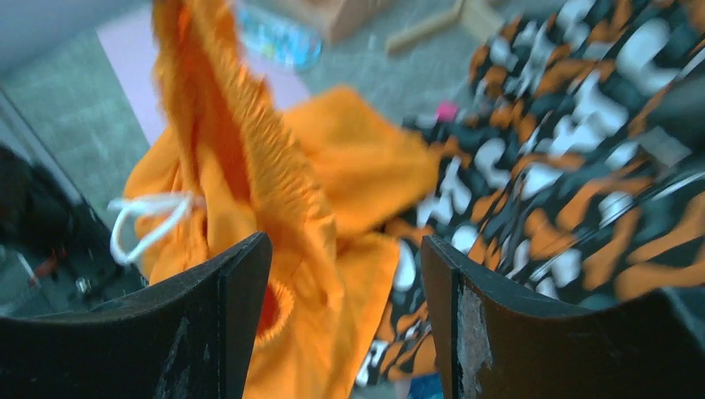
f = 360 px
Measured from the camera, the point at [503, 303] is 7 cm away.
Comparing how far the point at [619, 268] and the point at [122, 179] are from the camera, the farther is the point at [122, 179].
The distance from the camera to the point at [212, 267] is 10 cm.
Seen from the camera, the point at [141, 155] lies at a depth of 46 cm.
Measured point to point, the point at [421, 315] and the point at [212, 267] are 29 cm apart.
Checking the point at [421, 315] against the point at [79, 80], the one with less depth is the point at [421, 315].
